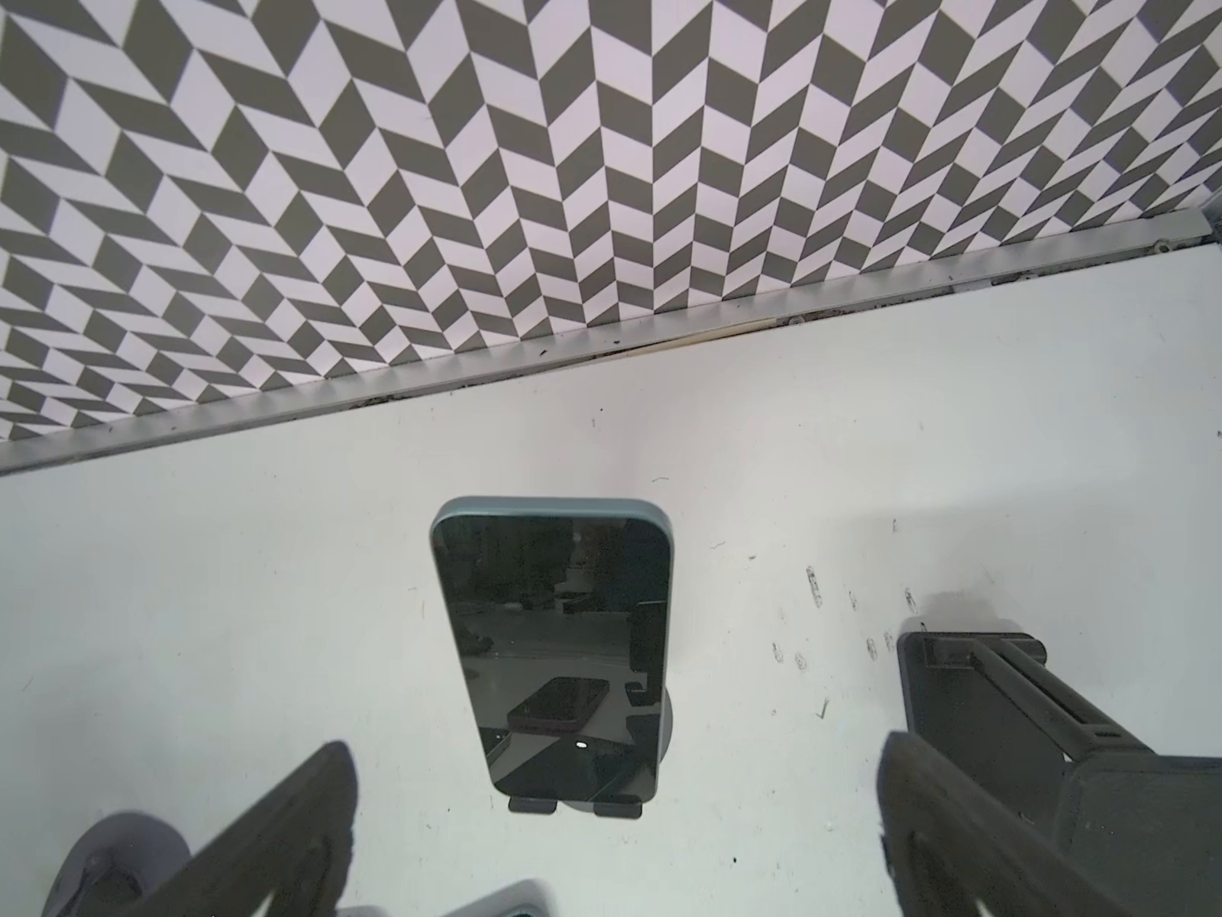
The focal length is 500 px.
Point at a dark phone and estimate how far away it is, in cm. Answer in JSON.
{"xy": [557, 711], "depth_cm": 18.9}
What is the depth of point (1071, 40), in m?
0.239
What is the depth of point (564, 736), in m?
0.197
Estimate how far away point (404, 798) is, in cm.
28.2
